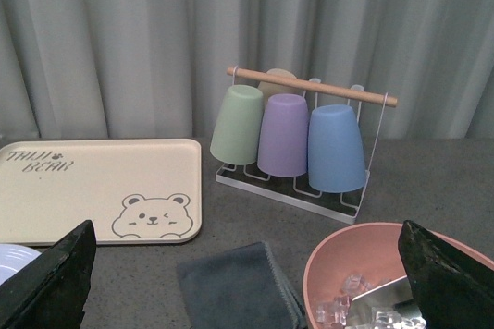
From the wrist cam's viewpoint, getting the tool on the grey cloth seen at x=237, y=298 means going down.
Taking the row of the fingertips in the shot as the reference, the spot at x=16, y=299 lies below it.
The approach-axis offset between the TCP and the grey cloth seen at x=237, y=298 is 0.201 m.
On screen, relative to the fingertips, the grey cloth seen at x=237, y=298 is lower.
